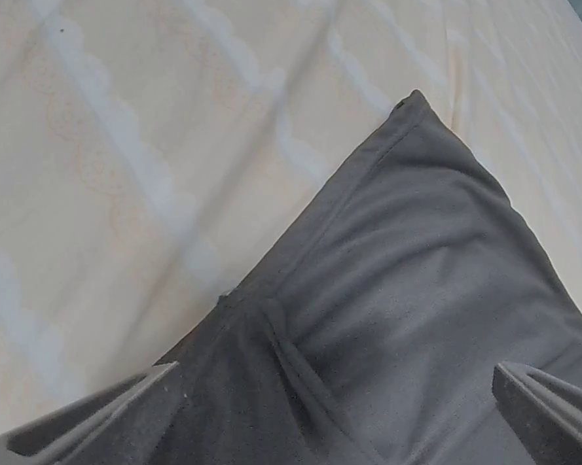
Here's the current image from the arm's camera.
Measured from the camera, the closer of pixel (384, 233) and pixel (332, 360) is pixel (332, 360).
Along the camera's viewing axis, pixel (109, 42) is 5.7 inches out.
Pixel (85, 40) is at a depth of 5.5 inches.
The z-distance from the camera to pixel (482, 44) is 11.8 inches.
